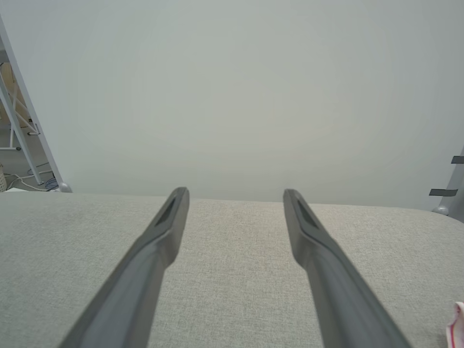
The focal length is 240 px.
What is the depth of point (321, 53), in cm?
50.1
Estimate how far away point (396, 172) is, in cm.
58.8
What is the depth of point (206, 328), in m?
0.234
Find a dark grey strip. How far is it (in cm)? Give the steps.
Location: (442, 192)
Edges: (429, 192), (456, 192)
Size in pixels = 456 − 429 = 27 px
Real size ≈ 6.8 cm
Depth = focal length × real size ÷ size in pixels = 240 × 6.8 ÷ 27 = 60.4 cm
